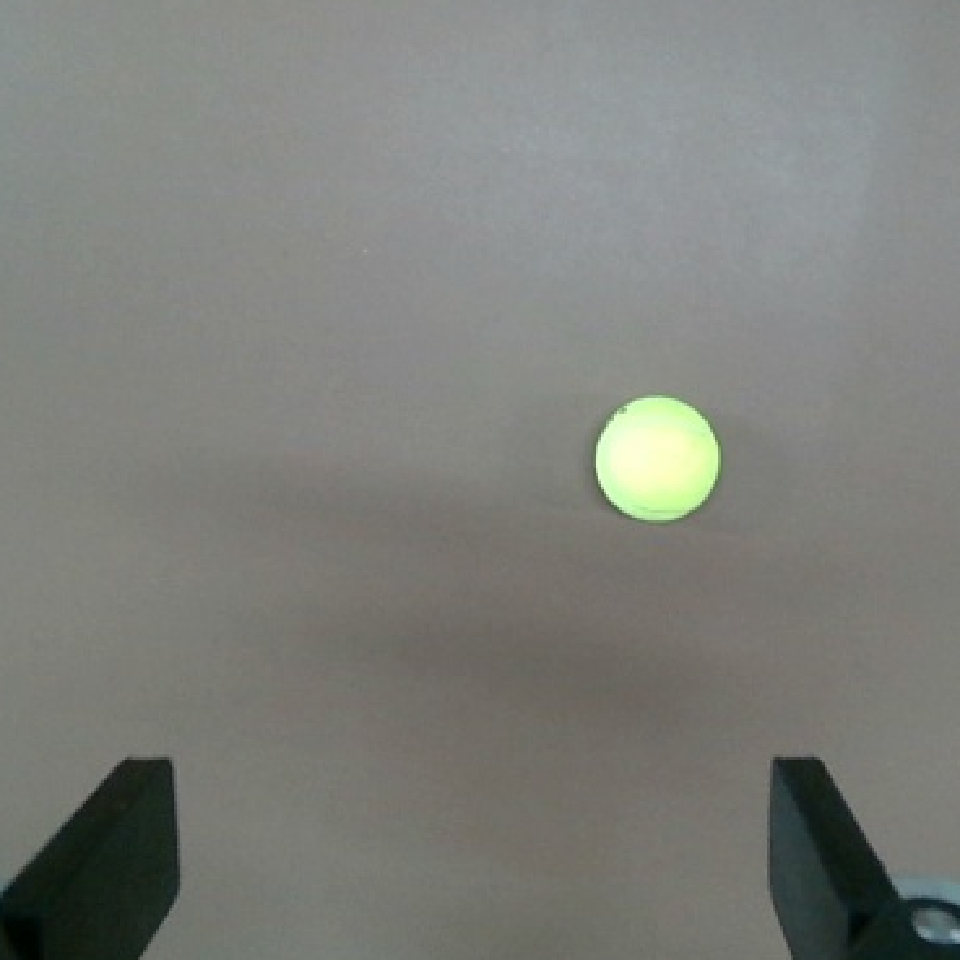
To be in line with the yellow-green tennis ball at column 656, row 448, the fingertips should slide 7 centimetres to the right.
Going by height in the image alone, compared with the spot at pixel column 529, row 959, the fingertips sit higher.
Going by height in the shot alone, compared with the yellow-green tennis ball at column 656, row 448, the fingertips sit lower.
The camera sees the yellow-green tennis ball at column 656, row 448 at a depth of 52 centimetres.
